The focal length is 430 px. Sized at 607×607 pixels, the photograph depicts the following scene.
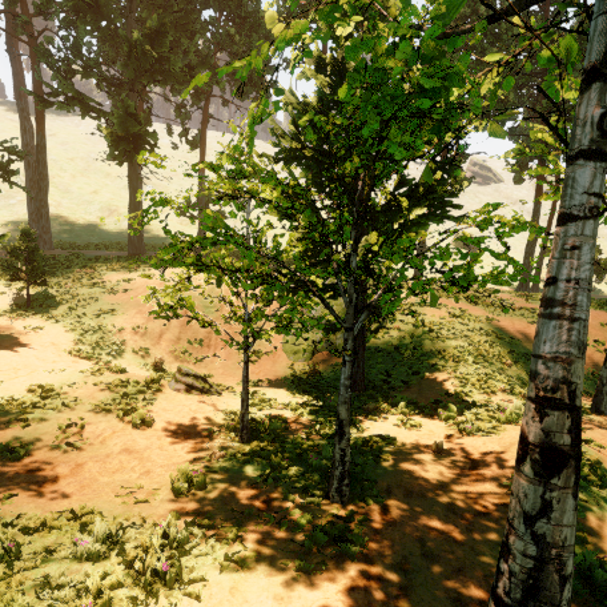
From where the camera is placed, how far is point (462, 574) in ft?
18.9

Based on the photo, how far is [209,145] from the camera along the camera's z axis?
268 ft

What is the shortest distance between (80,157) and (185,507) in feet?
214

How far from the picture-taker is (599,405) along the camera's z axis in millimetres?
15117

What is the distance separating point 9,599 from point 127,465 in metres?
4.15

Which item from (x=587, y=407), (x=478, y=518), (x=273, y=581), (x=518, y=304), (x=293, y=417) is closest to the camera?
(x=273, y=581)

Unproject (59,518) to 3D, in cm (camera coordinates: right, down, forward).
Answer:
(-401, 354, 652)

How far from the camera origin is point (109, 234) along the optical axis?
39886 millimetres

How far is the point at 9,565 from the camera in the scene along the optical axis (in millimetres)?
5319

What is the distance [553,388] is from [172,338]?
16716mm

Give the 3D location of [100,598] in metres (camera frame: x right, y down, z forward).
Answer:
(-2.46, 3.57, 4.74)

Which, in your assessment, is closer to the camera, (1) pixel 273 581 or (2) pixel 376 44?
(2) pixel 376 44

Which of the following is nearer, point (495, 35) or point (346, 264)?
point (346, 264)

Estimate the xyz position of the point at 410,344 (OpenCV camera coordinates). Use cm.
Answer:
(463, 186, 1870)

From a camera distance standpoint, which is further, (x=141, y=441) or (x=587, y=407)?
(x=587, y=407)

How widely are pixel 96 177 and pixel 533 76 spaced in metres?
49.9

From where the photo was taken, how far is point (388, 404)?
47.8 feet

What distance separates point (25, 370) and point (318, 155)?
11.7 meters

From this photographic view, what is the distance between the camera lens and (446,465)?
31.1ft

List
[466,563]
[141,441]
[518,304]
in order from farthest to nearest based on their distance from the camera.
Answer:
1. [518,304]
2. [141,441]
3. [466,563]

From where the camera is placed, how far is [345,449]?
749 centimetres

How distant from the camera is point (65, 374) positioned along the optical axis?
12.8 metres

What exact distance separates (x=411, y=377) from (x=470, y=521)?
385 inches
